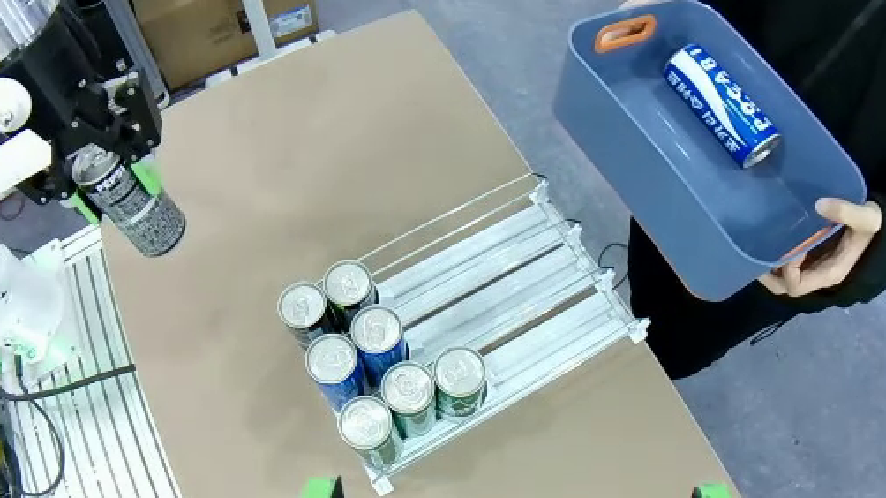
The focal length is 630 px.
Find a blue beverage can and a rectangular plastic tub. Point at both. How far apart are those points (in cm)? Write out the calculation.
Blue beverage can: pixel (332, 355), depth ≈ 60.4 cm
Rectangular plastic tub: pixel (638, 131), depth ≈ 52.5 cm
Gap in the image plane ≈ 34.6 cm
Depth gap = 60.4 - 52.5 = 7.9 cm
Distance = √(gap in the image plane² + depth gap²) = √(34.6² + 7.9²) = 35.5 cm
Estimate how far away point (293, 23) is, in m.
1.925
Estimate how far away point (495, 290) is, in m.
0.791
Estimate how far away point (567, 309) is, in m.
0.789
